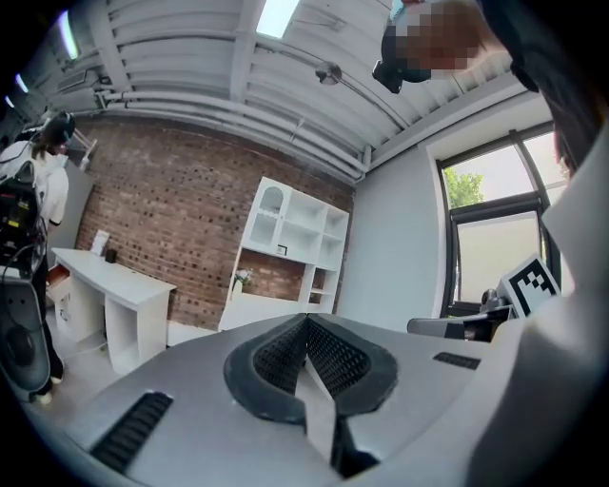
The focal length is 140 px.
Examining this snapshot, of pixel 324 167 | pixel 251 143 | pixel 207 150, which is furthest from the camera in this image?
pixel 324 167

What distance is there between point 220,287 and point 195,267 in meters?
0.305

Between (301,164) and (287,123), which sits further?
(301,164)

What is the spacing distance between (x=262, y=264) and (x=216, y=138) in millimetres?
1569

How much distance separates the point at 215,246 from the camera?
125.4 centimetres

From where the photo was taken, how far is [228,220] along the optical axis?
52.22 inches

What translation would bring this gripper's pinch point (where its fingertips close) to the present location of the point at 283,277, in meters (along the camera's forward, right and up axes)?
(1.389, -0.254, -0.327)

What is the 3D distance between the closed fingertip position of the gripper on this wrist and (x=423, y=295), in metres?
1.255

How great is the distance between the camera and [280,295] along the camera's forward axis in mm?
1464

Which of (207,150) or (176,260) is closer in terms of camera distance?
(176,260)

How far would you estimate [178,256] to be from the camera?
1.096 m

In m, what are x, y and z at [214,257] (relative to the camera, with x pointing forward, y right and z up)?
(1.241, -0.877, -0.150)

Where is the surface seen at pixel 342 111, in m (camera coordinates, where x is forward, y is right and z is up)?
(1.253, 0.400, 1.451)

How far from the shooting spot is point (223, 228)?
1.298m

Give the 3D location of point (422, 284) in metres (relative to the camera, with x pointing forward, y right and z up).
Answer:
(0.936, 0.919, -0.343)

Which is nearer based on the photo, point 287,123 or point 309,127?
point 287,123

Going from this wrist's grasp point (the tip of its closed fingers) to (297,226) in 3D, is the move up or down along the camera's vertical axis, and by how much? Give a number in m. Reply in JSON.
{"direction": "up", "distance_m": 0.196}

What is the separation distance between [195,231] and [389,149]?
7.497 ft

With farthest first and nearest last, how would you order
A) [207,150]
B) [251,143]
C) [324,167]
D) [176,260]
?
1. [324,167]
2. [251,143]
3. [207,150]
4. [176,260]

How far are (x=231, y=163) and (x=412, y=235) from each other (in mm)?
1968

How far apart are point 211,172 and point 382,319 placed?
224.6 cm

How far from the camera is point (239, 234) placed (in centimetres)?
135.7

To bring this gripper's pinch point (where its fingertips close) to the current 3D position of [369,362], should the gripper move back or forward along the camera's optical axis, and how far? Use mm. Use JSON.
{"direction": "back", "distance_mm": 58}

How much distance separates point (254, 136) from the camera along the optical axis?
1.380m

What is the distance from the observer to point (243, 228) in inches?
54.21

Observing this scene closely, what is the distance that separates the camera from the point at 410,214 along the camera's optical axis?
3.853 ft

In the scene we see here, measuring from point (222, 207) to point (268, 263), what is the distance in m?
0.746
